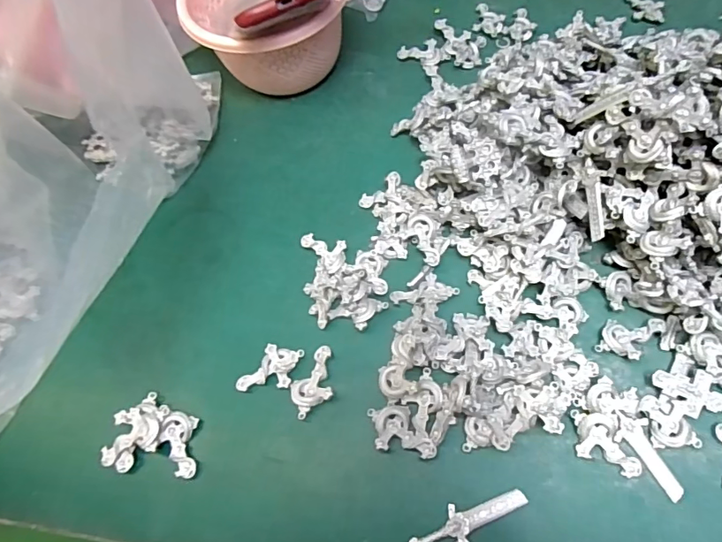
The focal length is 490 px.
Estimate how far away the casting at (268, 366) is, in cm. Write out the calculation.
Edge pixels: (235, 388), (303, 350)
Actual span ≈ 5.7 cm
Span in the image = √((303 − 235)² + (388 − 350)²) = 78 px
Depth = focal length × actual span / span in the image = 490 × 5.7 / 78 = 35.8 cm
